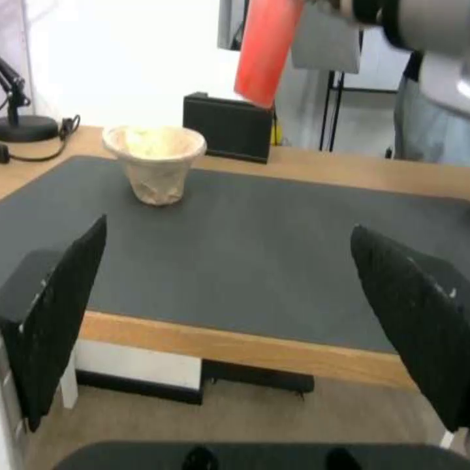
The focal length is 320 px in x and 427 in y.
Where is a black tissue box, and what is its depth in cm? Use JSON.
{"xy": [235, 128], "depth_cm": 69.6}
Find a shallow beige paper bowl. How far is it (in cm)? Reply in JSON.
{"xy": [150, 167], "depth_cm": 41.4}
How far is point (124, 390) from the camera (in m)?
1.24
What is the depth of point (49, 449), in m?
1.05
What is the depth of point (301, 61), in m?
2.04
